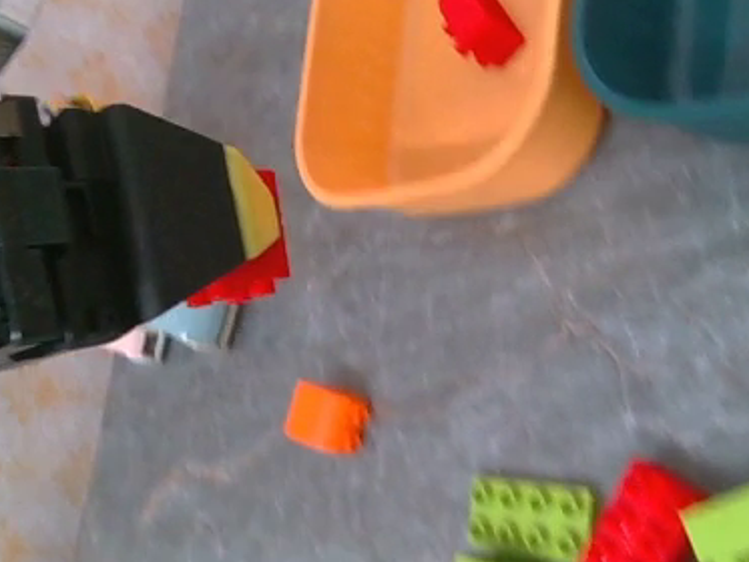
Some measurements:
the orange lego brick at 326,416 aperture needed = 43 mm
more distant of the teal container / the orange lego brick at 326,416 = The orange lego brick
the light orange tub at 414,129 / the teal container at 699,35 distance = 167 mm
